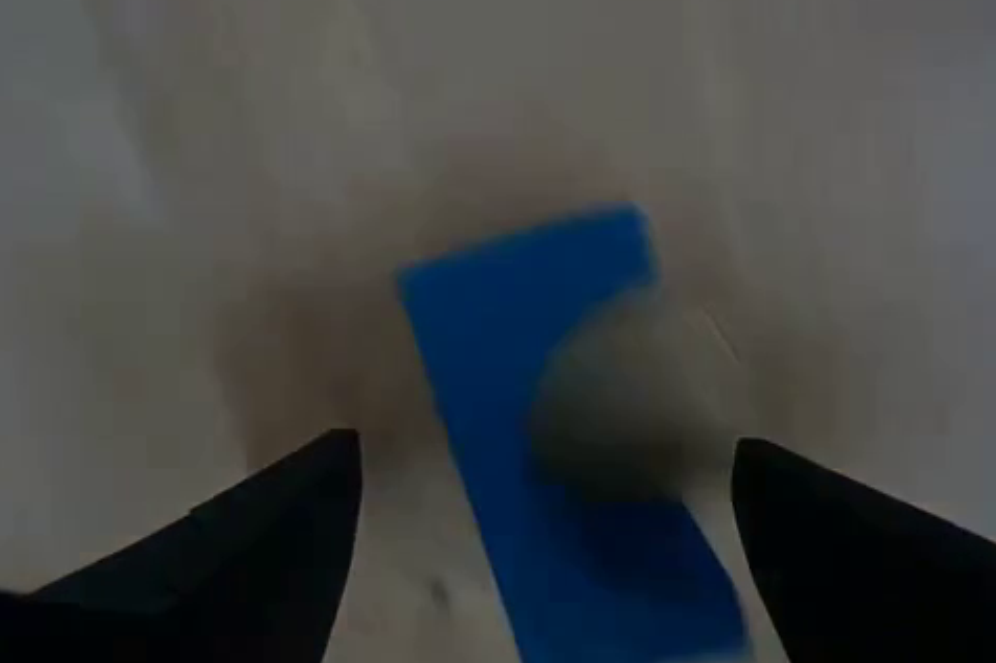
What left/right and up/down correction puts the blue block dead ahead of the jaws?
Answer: 0.008 m to the right, 0.010 m down
